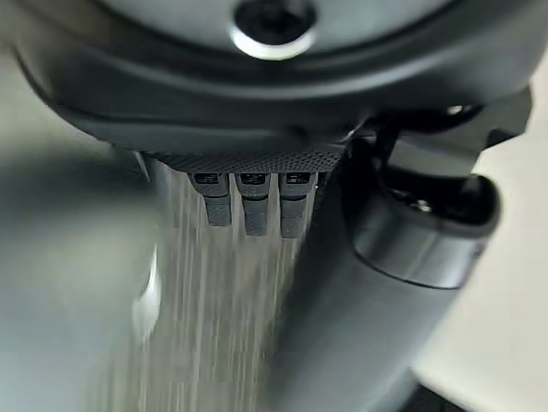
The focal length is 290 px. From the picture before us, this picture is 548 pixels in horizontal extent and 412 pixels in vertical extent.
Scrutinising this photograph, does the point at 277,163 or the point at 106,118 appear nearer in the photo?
the point at 106,118

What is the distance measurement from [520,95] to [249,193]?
0.106m

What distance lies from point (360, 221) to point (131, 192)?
0.120m

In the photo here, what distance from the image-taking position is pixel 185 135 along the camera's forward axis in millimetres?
68

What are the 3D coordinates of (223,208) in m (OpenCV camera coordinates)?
(-0.024, 0.001, 0.137)

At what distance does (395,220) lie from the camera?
0.058m

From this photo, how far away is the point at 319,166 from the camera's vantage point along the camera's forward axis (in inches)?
3.55

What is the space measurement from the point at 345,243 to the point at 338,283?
0.034ft

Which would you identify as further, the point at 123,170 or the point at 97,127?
the point at 123,170

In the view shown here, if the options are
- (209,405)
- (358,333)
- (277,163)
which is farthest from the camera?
(209,405)

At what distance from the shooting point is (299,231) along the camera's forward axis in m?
0.171

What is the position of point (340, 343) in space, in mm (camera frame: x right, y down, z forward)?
(17, 35, 72)

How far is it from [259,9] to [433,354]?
0.578m

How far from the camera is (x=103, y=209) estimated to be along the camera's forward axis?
130 millimetres

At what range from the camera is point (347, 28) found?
4.7cm

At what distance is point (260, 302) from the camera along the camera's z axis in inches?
25.66

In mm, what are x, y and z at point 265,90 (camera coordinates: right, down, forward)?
(-1, -21, 55)

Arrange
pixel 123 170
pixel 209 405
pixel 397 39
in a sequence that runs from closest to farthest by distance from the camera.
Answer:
pixel 397 39
pixel 123 170
pixel 209 405

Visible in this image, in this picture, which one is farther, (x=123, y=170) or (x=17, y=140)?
(x=123, y=170)

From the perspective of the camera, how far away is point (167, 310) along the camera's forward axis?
0.556 metres

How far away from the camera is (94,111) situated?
61 millimetres

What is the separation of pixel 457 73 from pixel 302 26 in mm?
28
